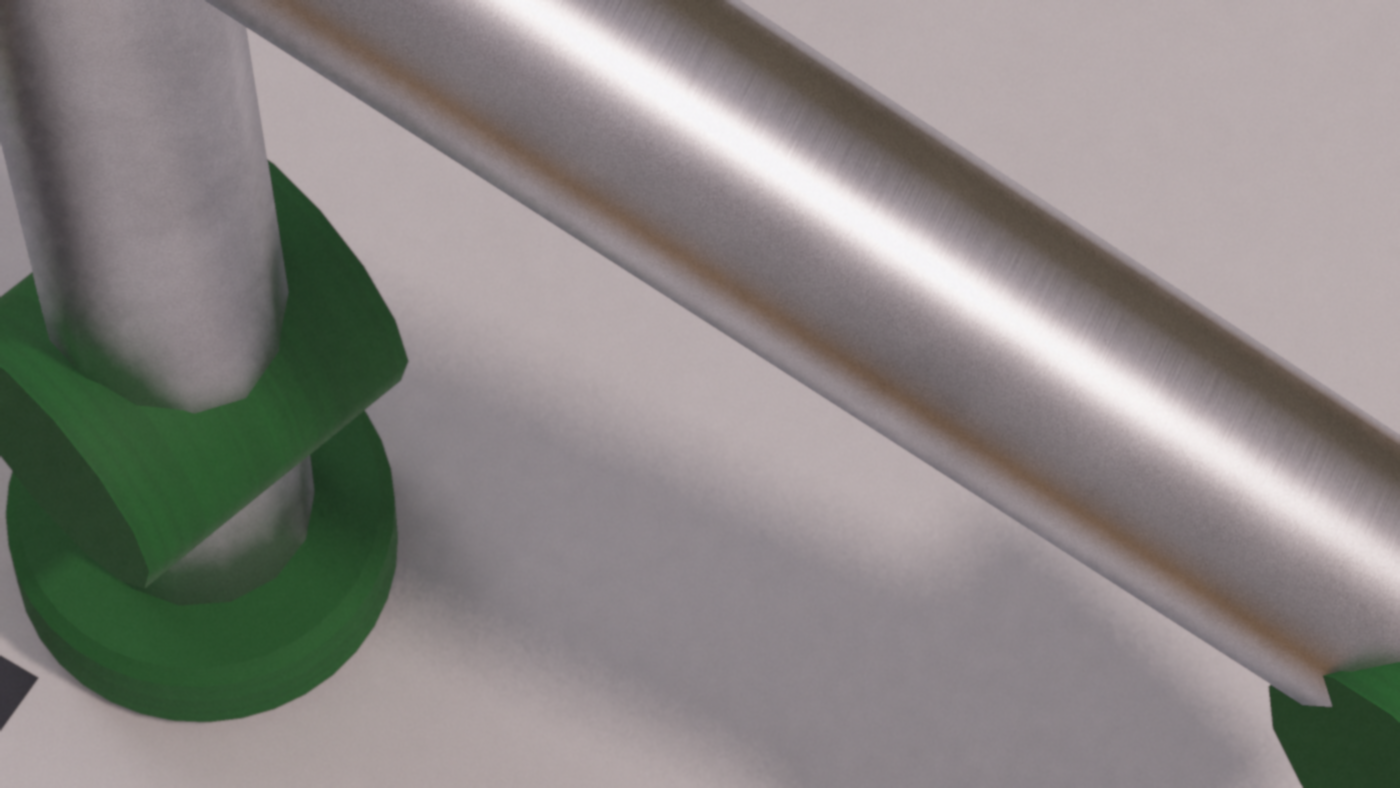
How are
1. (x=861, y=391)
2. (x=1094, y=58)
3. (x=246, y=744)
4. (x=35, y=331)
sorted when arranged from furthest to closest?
1. (x=1094, y=58)
2. (x=246, y=744)
3. (x=35, y=331)
4. (x=861, y=391)

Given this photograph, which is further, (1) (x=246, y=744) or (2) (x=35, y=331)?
(1) (x=246, y=744)

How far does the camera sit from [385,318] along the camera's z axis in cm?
144.0

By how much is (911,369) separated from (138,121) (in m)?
0.202

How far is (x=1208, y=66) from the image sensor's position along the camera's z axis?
1.648 m

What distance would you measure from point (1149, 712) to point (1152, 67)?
21.3cm

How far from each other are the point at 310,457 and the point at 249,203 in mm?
209

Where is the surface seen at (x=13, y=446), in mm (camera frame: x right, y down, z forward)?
(-187, 14, 1460)

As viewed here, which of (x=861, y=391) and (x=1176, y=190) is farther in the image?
(x=1176, y=190)

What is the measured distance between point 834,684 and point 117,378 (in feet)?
0.865

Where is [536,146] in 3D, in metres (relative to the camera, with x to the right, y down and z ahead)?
(-0.036, -0.055, 1.189)

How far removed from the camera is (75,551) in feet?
5.030

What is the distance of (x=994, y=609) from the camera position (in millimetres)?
1569

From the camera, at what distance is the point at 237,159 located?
1.327 metres

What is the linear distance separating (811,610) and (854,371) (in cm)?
36.0

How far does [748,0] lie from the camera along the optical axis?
1.655 m

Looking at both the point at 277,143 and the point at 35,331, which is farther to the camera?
the point at 277,143

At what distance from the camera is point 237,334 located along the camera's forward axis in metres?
1.392

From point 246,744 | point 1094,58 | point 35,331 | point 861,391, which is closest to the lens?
point 861,391

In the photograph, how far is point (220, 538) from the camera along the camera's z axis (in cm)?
148.7

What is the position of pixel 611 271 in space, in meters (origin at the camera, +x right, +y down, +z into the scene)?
(-0.027, -0.037, 1.614)

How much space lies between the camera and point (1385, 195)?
163.0cm

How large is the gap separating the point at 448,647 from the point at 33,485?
0.489ft
